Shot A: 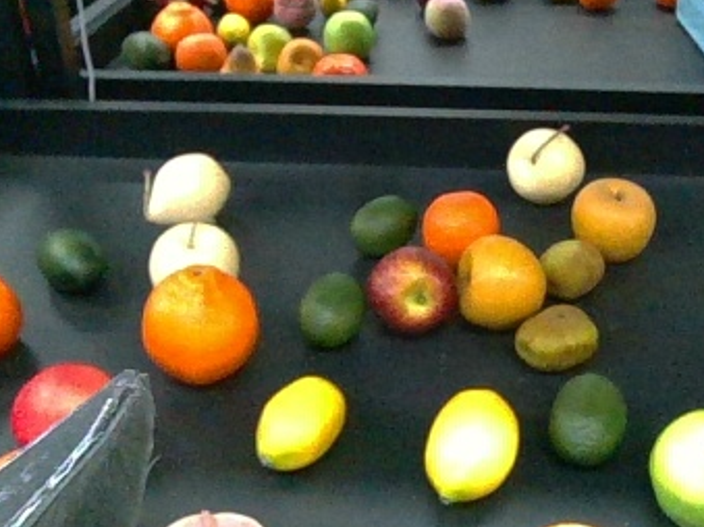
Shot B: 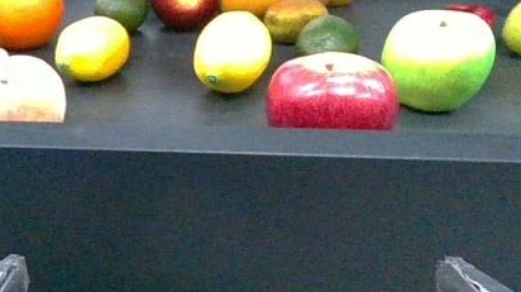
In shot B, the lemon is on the left.
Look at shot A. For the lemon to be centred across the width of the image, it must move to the left.
